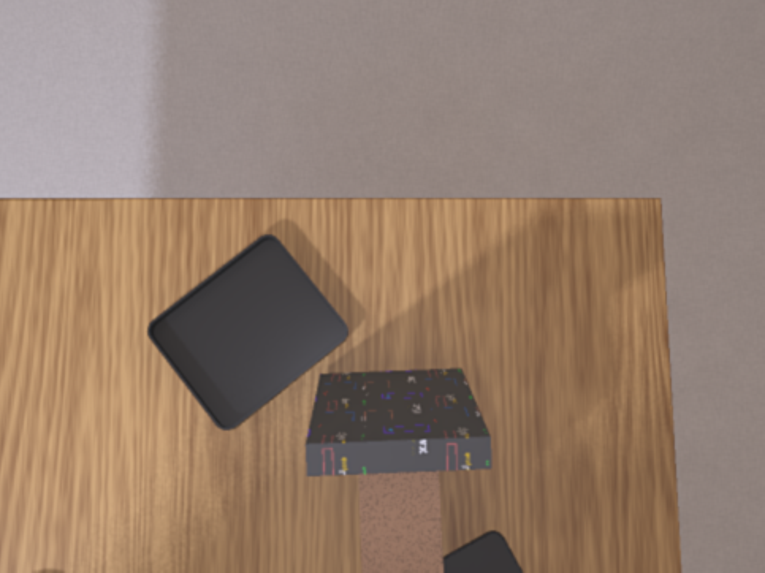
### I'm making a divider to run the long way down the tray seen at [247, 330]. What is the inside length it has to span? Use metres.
0.13

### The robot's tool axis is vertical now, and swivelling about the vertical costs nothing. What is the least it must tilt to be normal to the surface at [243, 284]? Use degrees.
0

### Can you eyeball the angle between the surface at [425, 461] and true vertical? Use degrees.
73

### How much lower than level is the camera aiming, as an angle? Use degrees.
82

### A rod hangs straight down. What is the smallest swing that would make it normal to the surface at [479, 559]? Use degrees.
0

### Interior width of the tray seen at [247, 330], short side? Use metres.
0.11

